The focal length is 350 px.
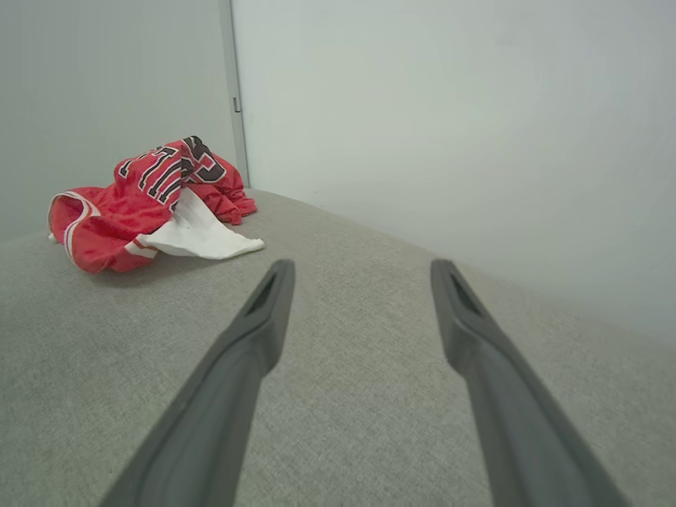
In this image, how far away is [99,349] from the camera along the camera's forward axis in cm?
25.4

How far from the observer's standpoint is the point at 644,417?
0.678 feet

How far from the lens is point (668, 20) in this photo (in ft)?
1.092

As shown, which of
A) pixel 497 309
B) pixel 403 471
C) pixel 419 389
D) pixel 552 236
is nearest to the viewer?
pixel 403 471

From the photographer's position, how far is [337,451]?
188 mm

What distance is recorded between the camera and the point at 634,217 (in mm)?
407

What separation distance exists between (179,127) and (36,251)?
517 millimetres

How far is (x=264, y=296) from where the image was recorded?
0.094m

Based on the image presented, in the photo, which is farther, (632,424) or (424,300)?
(424,300)

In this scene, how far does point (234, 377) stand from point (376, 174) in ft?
2.078

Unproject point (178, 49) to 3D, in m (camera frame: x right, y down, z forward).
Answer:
(-0.347, -0.444, 0.752)

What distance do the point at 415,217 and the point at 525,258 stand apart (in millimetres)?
204

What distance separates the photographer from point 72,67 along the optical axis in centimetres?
63.8

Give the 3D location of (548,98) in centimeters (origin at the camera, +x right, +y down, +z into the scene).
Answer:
(28.1, -20.7, 43.5)

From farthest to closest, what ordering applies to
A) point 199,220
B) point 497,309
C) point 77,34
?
point 77,34 → point 199,220 → point 497,309

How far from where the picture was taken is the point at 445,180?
1.881ft

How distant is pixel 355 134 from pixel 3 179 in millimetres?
648

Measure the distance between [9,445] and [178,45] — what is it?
0.804 m

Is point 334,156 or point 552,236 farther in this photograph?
point 334,156

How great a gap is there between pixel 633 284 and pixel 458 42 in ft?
1.382

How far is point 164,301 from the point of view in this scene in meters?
0.304

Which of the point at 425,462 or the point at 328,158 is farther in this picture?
the point at 328,158

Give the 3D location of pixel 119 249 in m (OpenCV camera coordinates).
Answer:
(-0.184, -0.003, 0.299)
